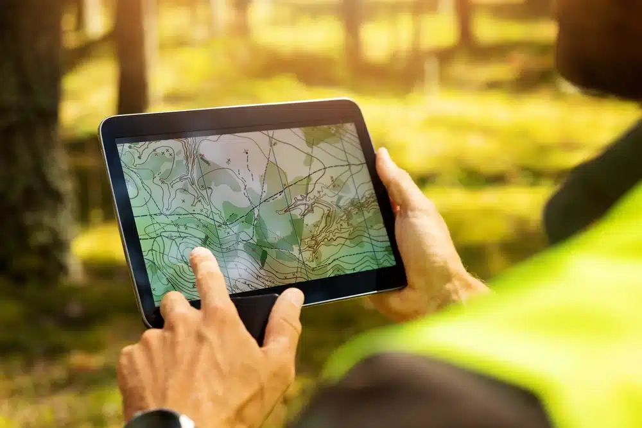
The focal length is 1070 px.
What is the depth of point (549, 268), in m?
0.514
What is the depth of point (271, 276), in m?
0.938
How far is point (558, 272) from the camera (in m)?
0.511
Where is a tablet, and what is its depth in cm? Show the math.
Pixel: (253, 201)
Endpoints: (112, 183), (391, 219)
Span in the image = sqrt((391 - 112)**2 + (219 - 183)**2) = 281 px
Real span ~ 25.3 cm
Depth = focal length * real span / span in the image = 1070 * 25.3 / 281 = 96.3 cm
